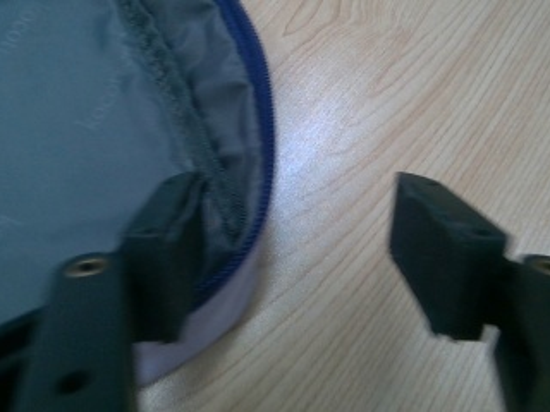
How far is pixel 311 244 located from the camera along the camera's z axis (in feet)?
0.444

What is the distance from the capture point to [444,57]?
169mm

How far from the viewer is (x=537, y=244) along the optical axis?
13.9 cm

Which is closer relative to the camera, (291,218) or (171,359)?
(171,359)

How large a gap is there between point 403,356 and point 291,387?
1.52 inches

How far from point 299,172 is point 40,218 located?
0.089m

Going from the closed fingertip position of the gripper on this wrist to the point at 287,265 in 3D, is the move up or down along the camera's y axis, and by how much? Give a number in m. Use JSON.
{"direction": "down", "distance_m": 0.019}

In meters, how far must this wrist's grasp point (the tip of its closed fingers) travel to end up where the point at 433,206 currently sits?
0.039

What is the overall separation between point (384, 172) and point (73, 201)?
11.2cm

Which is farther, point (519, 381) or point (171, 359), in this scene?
point (171, 359)

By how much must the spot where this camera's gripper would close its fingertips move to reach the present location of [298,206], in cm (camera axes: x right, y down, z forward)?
(-0.1, -0.2, 2.9)

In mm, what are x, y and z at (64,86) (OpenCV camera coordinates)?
(-82, -46, 144)

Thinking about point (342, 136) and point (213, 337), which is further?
point (342, 136)

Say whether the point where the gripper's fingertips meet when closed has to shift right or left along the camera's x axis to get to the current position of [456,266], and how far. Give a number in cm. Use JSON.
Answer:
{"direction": "right", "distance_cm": 2.6}

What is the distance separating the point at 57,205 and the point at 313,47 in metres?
0.122

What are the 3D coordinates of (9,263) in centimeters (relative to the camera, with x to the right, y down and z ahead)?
(-7.5, 1.6, 10.5)

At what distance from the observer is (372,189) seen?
14.4 cm

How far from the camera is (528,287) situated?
0.225ft

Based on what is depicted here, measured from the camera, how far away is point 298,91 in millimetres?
158

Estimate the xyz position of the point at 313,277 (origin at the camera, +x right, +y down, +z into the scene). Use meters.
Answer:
(0.014, 0.025, 0.131)

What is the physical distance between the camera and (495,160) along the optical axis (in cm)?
15.1

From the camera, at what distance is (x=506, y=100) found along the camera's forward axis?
162 mm

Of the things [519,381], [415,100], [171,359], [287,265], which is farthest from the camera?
[415,100]

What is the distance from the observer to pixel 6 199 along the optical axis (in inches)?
4.53

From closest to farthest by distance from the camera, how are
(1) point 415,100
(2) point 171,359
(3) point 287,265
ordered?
(2) point 171,359 < (3) point 287,265 < (1) point 415,100

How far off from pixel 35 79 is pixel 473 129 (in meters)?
0.177

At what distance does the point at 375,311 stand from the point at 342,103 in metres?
0.085
